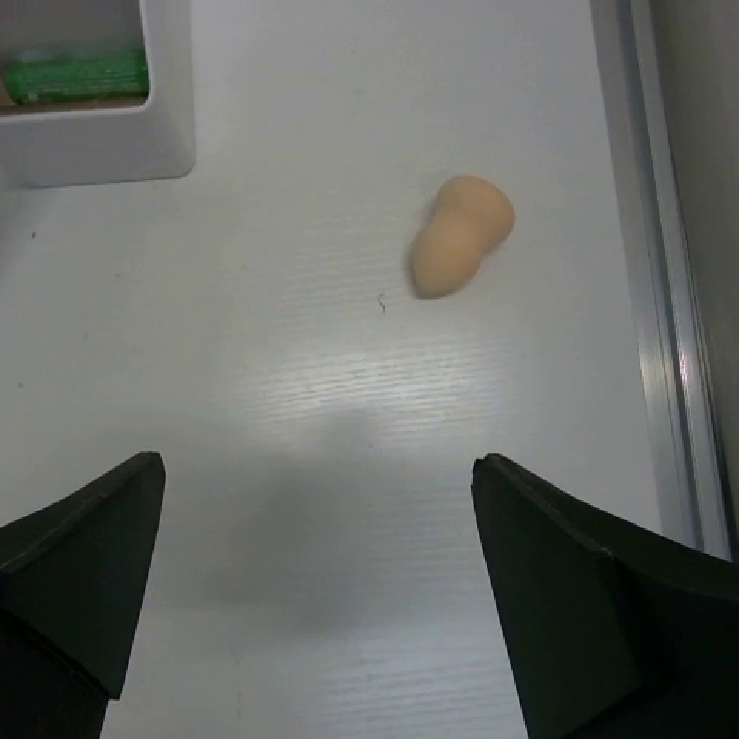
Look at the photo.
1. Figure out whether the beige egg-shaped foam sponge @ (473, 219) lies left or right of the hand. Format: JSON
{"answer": "right"}
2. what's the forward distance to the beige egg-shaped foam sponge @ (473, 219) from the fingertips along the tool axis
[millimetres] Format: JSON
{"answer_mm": 152}
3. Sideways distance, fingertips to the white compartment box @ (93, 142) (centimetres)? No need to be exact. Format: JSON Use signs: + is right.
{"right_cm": -10}
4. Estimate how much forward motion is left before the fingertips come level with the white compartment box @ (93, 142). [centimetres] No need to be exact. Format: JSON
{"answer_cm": 17}
